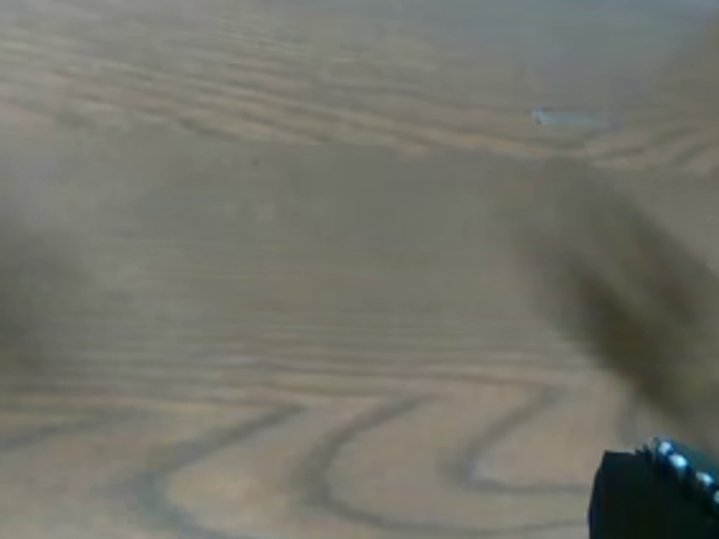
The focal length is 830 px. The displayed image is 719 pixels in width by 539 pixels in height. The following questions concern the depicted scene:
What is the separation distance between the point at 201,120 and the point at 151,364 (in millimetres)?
173

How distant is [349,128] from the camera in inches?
23.16

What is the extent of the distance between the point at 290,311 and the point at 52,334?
0.469 feet

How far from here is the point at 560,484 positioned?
0.537 metres

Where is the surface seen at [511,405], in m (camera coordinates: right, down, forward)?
(0.092, 0.084, 0.547)

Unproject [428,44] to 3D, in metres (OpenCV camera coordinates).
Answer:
(0.054, -0.182, 0.671)

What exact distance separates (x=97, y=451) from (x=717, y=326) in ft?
1.589

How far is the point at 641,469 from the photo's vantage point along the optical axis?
0.102 metres

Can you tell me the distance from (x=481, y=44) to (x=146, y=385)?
0.428 metres

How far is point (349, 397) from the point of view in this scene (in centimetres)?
49.0

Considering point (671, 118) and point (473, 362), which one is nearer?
point (473, 362)

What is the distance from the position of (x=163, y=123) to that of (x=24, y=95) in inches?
3.49

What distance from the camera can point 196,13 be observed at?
1.856 ft

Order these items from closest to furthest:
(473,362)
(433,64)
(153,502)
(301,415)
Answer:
(153,502), (301,415), (473,362), (433,64)

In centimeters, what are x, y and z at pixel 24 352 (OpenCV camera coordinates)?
(-17.1, 4.3, 40.5)

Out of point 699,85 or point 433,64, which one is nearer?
point 433,64

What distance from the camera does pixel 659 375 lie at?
62.4 centimetres

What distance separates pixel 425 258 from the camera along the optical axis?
0.567 metres

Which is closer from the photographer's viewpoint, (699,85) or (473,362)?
(473,362)

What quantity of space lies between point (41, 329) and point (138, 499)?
9.9cm

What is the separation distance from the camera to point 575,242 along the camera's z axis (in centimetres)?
64.6

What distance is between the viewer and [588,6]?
81.0cm

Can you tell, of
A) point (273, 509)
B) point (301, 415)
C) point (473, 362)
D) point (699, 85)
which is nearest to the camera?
point (273, 509)
